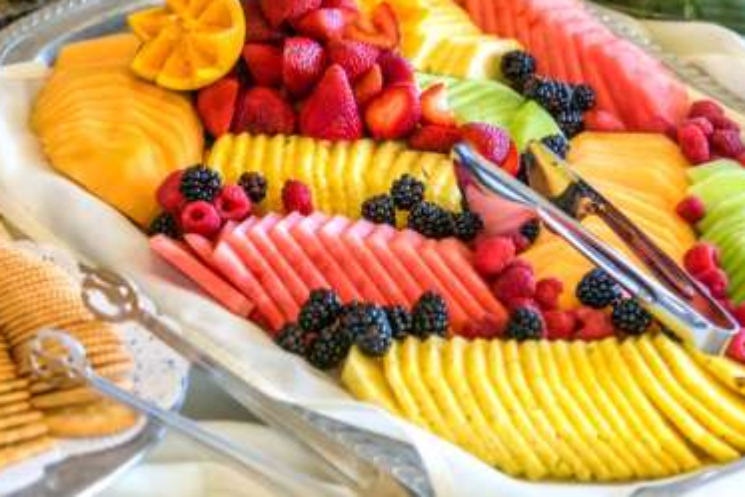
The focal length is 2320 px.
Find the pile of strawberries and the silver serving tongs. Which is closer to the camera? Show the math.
Pile of strawberries: at (322, 72), depth ≈ 153.1 cm
Silver serving tongs: at (564, 222), depth ≈ 129.7 cm
Compare the depths: 129.7 < 153.1
Closer: silver serving tongs
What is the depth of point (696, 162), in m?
1.52
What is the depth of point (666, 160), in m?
1.51
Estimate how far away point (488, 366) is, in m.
1.27
